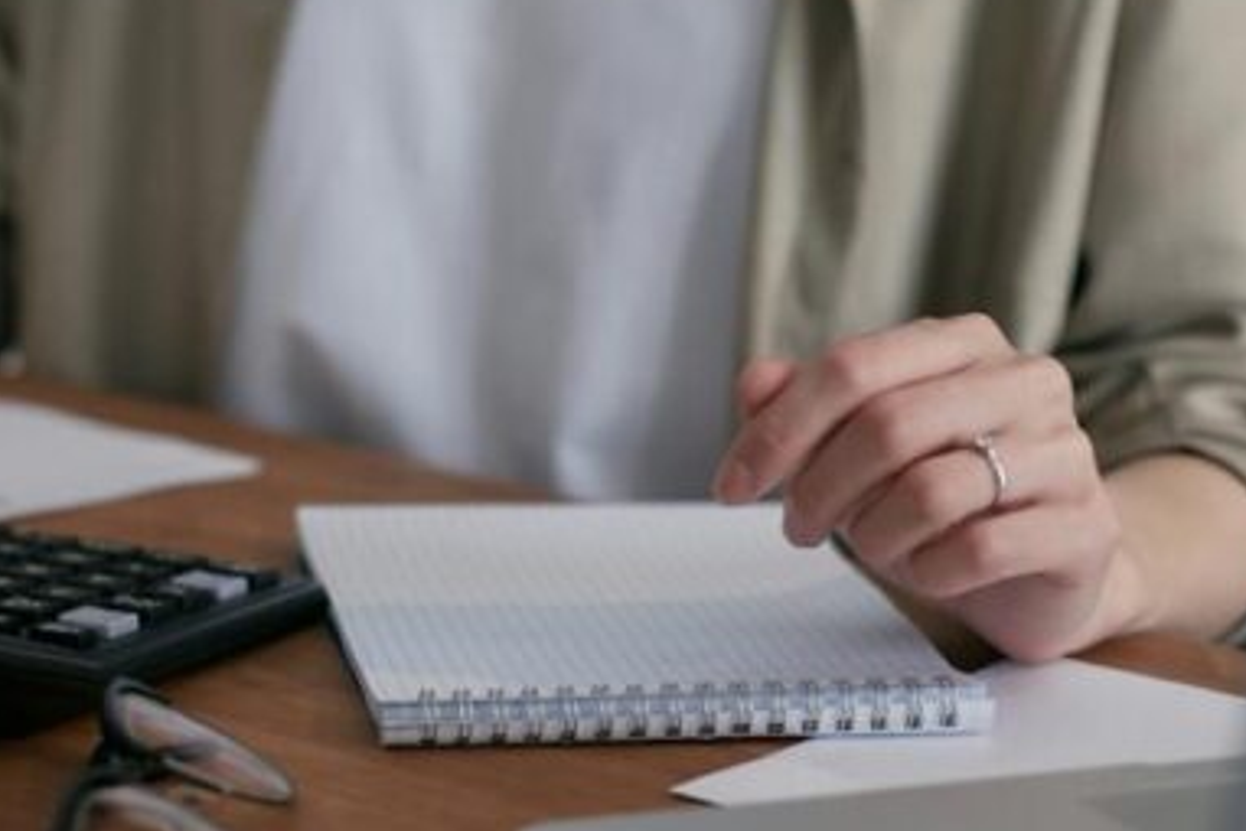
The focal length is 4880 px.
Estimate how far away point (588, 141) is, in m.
1.388
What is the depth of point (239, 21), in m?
1.460
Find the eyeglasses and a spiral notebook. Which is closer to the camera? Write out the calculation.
Eyeglasses: pixel (154, 829), depth ≈ 95.7 cm
Spiral notebook: pixel (618, 627), depth ≈ 108.8 cm
Comparison: 95.7 < 108.8
Closer to the camera: eyeglasses
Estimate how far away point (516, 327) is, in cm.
142.2
